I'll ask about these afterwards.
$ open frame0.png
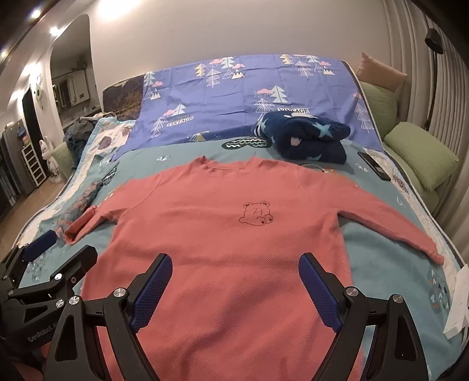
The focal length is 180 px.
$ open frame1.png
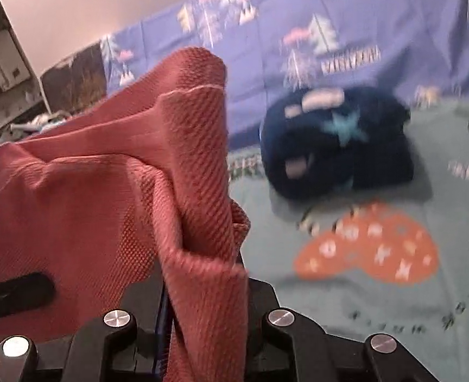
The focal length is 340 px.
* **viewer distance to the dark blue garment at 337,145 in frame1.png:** 15.4 inches
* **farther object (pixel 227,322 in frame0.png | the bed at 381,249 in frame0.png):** The bed at 381,249 in frame0.png
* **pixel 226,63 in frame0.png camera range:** 36.6 inches
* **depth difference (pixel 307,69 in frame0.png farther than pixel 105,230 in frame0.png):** 22.1 inches
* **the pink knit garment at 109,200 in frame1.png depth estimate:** 4.9 inches
